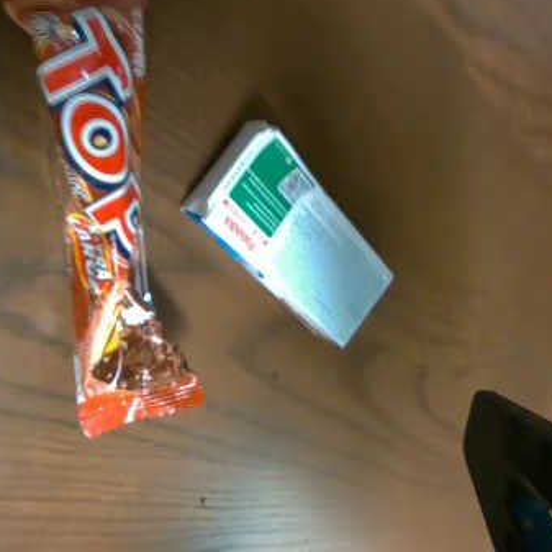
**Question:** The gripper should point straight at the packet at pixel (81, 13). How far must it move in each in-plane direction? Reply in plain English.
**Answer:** Slide 1.6 inches to the left and 2.8 inches up.

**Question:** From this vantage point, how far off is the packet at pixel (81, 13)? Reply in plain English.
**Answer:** Estimated at 7.0 inches.

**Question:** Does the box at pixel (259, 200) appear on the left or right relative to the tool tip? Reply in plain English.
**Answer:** It's right for the box.

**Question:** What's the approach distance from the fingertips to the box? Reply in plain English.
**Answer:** 6.1 inches or so.

